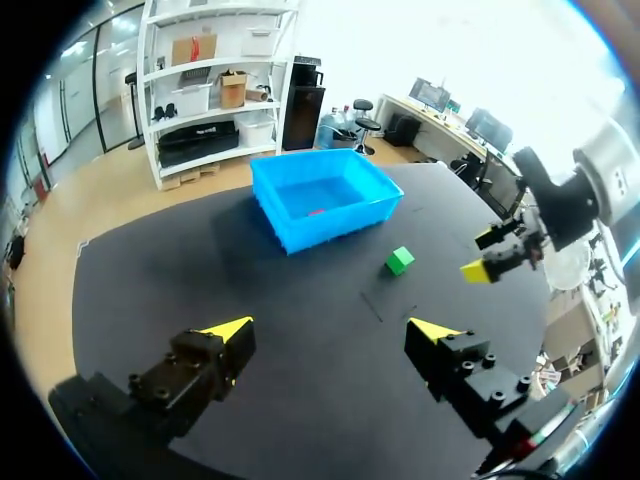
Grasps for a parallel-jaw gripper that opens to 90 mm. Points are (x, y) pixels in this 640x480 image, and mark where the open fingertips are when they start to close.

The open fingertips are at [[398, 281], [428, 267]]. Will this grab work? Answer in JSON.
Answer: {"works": false, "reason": "slips"}

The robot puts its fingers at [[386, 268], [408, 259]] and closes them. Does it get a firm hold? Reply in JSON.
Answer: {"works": true}

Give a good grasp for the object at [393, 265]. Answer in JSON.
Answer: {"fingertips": [[389, 247], [404, 282]]}

